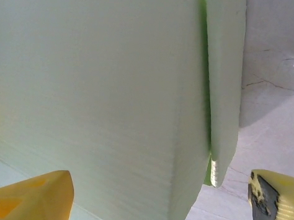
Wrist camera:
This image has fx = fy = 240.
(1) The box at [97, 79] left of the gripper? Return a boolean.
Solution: True
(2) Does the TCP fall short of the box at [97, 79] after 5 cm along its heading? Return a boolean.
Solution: False
